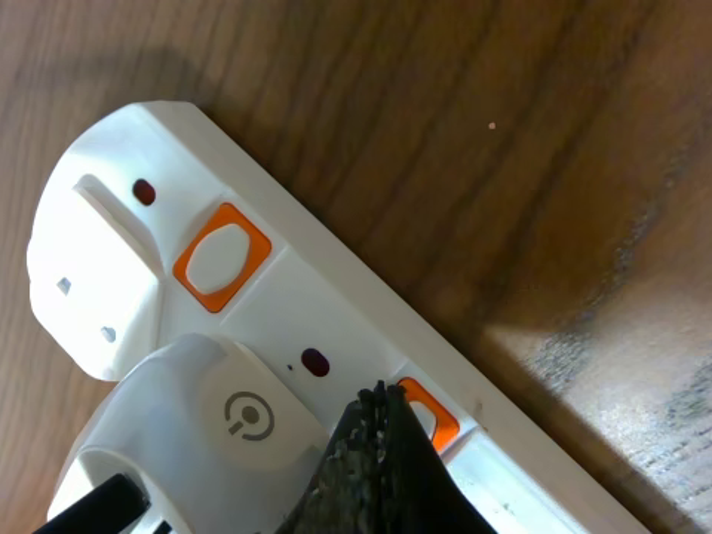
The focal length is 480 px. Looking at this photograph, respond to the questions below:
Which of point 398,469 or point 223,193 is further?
point 223,193

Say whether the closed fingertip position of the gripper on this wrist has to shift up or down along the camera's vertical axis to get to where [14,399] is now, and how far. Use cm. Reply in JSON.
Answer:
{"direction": "down", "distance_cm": 2.8}

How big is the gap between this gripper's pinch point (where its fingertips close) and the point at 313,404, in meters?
0.014

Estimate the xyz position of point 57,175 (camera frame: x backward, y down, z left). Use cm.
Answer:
(-12.3, -2.3, 7.7)

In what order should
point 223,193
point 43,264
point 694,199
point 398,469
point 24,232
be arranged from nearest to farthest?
1. point 398,469
2. point 694,199
3. point 223,193
4. point 43,264
5. point 24,232

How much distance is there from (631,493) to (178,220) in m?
0.121

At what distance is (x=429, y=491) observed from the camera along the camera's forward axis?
6.1 centimetres

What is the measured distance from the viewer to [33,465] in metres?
0.235

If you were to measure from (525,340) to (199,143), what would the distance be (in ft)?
0.291

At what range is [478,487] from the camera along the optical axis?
101 mm

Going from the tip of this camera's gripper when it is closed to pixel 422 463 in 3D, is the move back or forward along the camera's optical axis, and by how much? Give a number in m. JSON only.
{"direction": "back", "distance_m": 0.028}

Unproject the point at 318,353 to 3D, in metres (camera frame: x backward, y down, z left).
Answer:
(-0.104, 0.019, 0.008)

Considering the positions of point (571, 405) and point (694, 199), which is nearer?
point (694, 199)

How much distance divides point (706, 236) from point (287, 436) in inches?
3.41

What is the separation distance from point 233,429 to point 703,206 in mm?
94

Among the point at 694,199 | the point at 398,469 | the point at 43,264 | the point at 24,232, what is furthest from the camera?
the point at 24,232

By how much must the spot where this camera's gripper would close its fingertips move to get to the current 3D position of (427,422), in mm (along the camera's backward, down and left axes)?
(-8, -1, -15)

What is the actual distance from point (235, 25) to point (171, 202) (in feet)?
0.155

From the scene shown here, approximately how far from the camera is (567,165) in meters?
0.096

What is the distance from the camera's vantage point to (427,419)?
10.3cm

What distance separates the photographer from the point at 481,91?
0.324 feet

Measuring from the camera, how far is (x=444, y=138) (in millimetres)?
105

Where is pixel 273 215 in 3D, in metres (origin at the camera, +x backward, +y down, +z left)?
(-0.110, -0.012, 0.019)

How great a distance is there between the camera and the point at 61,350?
194 mm

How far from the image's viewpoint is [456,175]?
0.106 meters

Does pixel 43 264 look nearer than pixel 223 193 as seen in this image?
No
